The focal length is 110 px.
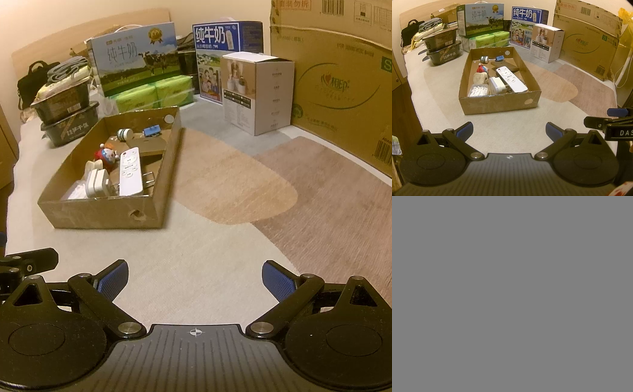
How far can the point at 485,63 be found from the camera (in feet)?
1.63

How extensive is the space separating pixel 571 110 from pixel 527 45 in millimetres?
515

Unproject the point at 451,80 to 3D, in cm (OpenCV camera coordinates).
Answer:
(-23.2, -6.1, 40.1)

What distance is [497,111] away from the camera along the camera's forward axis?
0.30m

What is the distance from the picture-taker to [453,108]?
0.30 metres

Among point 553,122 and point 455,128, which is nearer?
point 455,128

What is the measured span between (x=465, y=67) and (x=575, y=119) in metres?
0.40

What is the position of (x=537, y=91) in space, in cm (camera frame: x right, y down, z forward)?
(7.0, -1.1, 28.0)

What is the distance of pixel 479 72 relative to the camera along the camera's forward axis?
0.38m

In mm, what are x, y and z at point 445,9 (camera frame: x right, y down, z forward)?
(-806, -1082, 924)

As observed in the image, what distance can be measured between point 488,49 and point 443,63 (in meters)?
0.26

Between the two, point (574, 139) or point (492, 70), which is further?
point (492, 70)

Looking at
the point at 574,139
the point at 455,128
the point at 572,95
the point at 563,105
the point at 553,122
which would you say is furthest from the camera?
the point at 572,95

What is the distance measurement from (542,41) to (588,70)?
312 mm

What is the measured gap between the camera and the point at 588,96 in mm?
378

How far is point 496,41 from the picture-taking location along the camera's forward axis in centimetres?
60.5

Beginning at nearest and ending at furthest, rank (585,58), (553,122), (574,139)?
1. (574,139)
2. (553,122)
3. (585,58)

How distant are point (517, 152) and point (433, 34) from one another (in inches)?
24.95

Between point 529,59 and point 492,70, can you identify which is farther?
point 529,59

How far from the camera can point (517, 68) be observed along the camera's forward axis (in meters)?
0.45

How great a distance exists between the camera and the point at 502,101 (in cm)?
27.9

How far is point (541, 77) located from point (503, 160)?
0.43 m

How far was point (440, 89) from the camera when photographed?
356 mm
